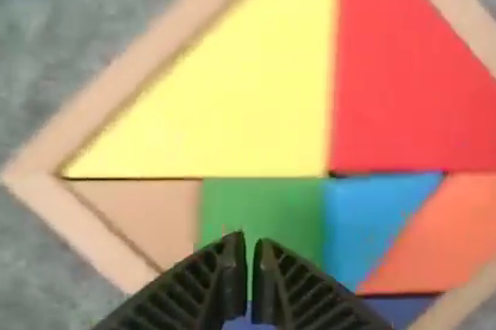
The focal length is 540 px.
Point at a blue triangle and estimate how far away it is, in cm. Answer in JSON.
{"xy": [367, 209], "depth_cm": 16.4}
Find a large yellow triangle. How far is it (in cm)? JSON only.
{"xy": [237, 107], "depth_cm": 15.7}
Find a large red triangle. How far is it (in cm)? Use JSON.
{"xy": [420, 106], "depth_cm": 16.1}
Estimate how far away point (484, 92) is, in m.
0.162
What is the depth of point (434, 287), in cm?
17.1
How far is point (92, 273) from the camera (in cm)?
16.1
